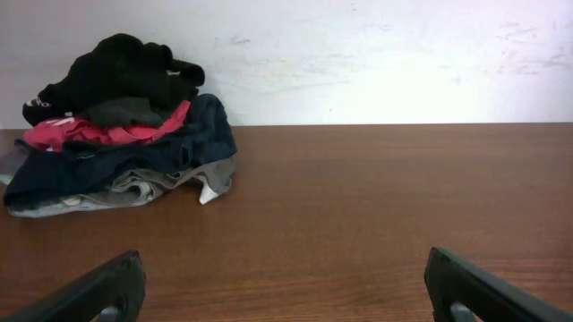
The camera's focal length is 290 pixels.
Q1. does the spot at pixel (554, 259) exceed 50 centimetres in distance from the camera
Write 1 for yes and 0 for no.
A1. 0

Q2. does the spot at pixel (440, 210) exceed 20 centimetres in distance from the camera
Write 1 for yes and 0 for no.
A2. 1

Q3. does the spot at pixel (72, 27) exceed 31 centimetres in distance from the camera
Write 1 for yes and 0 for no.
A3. 1

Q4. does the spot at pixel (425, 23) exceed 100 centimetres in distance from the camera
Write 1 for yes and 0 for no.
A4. 0

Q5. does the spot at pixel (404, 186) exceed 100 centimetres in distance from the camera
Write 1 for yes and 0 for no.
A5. 0

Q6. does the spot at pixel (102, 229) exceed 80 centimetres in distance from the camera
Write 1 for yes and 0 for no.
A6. 0

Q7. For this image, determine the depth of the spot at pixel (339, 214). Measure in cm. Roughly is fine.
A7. 38 centimetres

